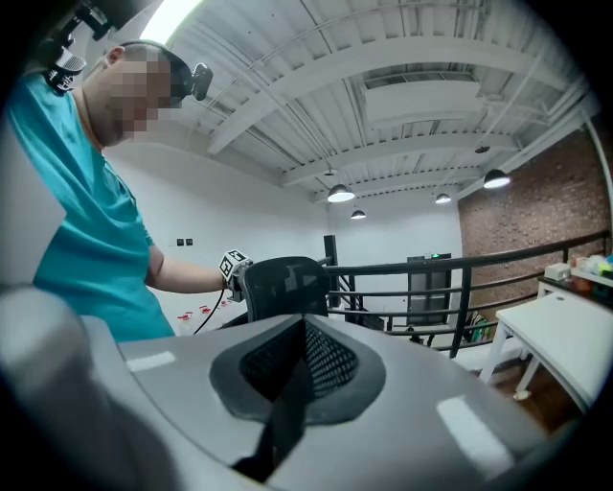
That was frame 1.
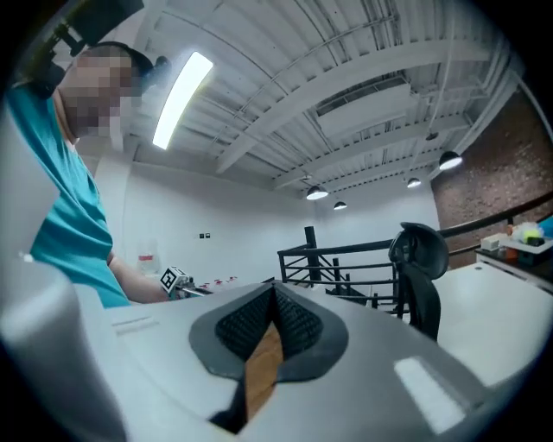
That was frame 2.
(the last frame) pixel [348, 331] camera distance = 2 inches
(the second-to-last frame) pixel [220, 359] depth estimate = 2 inches
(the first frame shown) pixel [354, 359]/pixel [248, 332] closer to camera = pixel [354, 359]
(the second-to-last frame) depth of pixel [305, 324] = 4 inches
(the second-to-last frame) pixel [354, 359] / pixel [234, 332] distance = 3 inches
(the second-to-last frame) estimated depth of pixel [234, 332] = 3 inches
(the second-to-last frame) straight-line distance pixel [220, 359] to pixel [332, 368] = 2 inches
